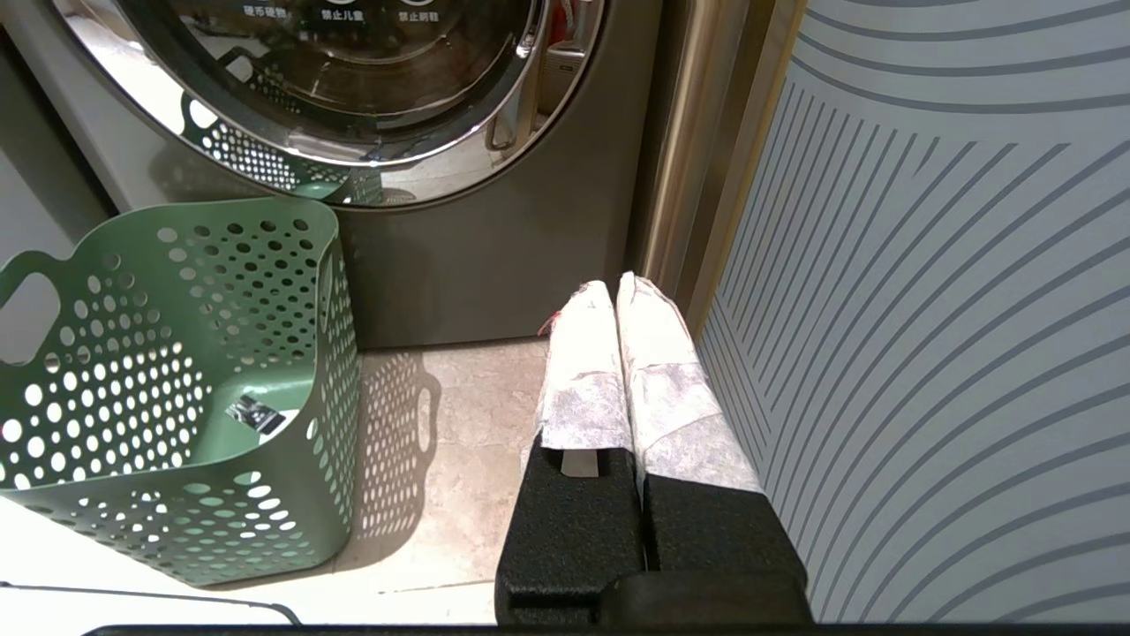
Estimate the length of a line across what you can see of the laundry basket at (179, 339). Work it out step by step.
Actual size: about 43.0 cm
Opposite edges: (179, 205), (179, 579)
Size in the image = 579 - 205 = 374 px
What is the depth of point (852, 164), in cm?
26.6
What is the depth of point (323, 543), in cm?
65.1
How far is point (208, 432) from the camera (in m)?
0.807
